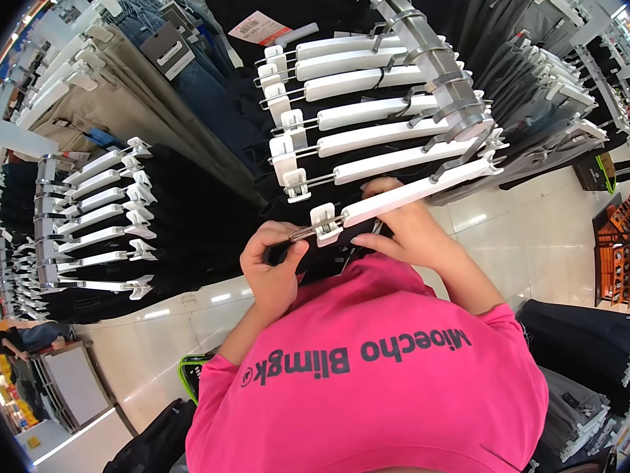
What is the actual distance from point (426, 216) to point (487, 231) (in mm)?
1503

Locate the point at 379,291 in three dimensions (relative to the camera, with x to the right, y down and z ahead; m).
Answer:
(0.094, 0.080, 0.339)

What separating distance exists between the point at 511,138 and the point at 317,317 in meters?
0.67

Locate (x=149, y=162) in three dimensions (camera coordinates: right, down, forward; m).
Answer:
(-0.263, -0.115, 0.306)

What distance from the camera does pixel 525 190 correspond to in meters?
1.27

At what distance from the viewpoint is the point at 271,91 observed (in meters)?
0.23

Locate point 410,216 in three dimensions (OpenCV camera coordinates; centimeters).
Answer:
(10.8, -2.2, 25.9)

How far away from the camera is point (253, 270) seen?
254mm

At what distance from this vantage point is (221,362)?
0.31 meters

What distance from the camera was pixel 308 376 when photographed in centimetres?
19.9

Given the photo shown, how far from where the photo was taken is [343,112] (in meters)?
0.23

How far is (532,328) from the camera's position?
43.94 inches

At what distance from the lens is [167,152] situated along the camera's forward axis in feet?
1.09

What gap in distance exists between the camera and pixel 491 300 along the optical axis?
28.6 cm
